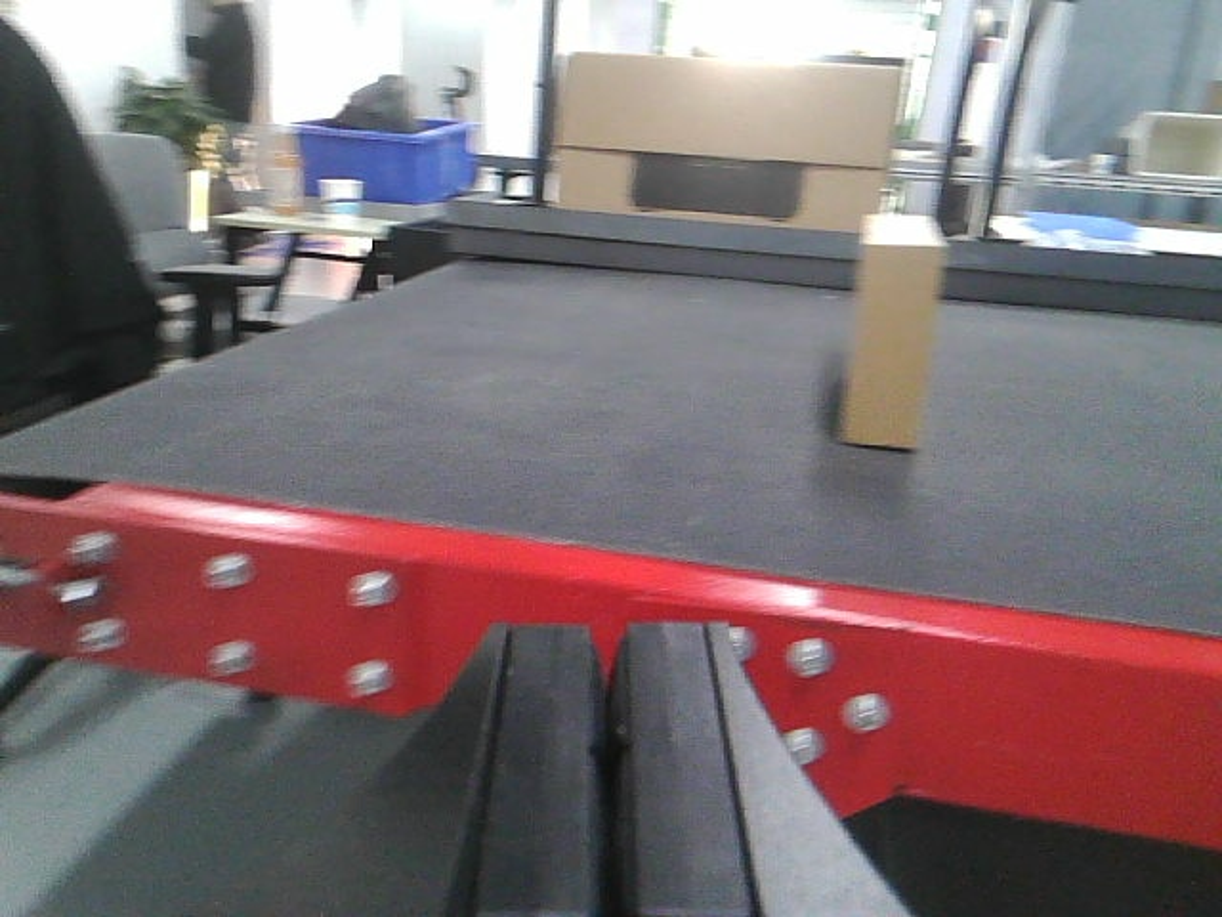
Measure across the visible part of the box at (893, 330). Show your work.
Actual size ~ 4.8 cm
Edges: (856, 326), (932, 335)
Size in the image = sqrt((932 - 856)**2 + (335 - 326)**2) = 77 px
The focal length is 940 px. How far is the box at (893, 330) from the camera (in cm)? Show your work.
Distance = focal length * actual size / size in the image = 940 * 4.8 / 77 = 58.6 cm
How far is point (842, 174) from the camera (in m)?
1.500
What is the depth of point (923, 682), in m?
0.412
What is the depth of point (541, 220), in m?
1.270
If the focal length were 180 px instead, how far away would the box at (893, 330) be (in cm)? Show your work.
Distance = focal length * actual size / size in the image = 180 * 4.8 / 77 = 11.2 cm
